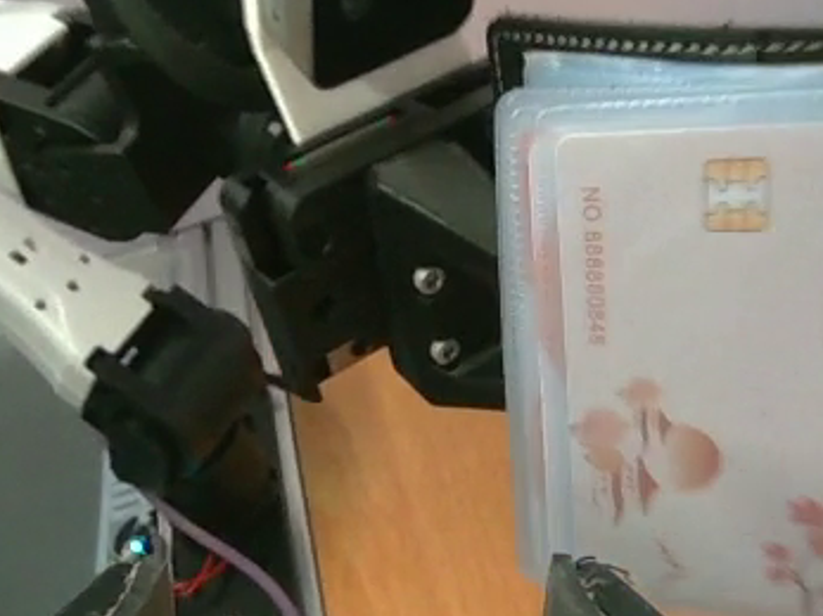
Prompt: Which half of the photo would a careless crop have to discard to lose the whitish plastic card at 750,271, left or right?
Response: right

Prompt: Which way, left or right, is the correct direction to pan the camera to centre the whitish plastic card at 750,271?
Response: right

